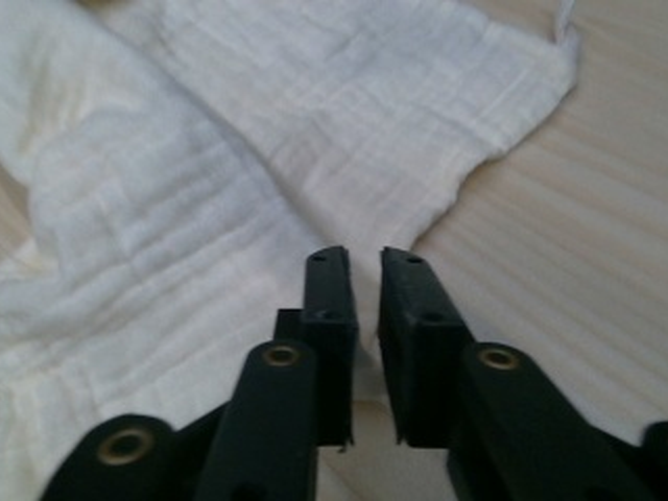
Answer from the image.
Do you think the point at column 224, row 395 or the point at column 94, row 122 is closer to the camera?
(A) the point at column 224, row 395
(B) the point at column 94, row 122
A
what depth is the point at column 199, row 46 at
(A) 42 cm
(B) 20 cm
B
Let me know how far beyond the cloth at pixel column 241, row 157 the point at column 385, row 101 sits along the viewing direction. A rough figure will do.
3 cm.
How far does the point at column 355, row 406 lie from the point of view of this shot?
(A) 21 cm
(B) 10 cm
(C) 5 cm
B
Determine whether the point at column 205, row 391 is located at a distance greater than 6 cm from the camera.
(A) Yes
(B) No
A
